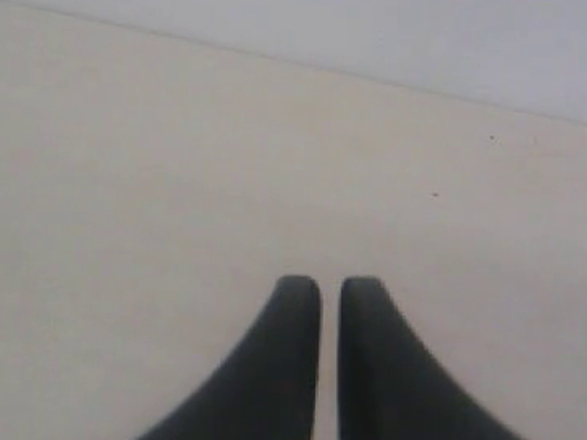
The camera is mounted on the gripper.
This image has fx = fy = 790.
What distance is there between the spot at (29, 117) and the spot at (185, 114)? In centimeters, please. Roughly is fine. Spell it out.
eleven centimetres
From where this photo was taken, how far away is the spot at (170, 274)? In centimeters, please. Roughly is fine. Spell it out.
forty-six centimetres
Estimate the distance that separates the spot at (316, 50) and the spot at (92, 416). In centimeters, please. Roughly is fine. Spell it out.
thirty-seven centimetres
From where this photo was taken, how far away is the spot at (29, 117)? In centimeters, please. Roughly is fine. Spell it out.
fifty-six centimetres
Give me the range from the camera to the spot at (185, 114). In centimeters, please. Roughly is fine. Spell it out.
fifty-nine centimetres
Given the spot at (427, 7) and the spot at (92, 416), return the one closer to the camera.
the spot at (92, 416)
